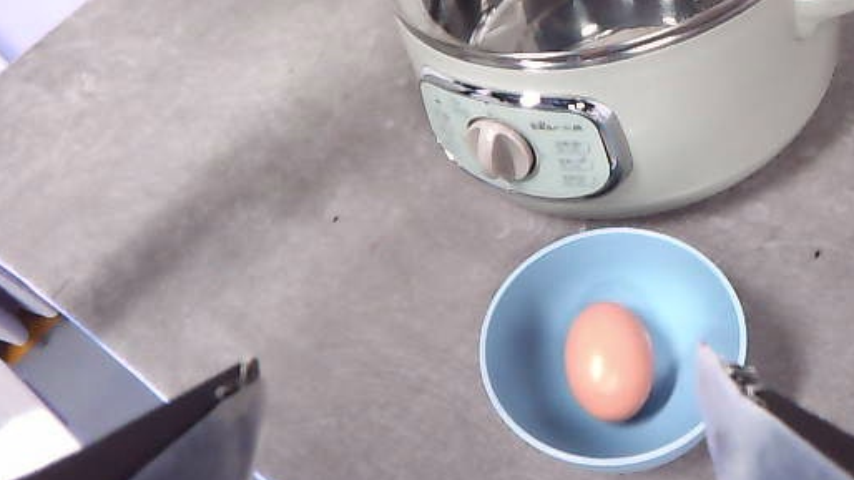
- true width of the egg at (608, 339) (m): 0.043
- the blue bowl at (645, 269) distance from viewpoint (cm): 38.1
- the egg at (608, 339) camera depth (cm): 35.9
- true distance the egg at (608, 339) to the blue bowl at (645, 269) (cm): 4.5
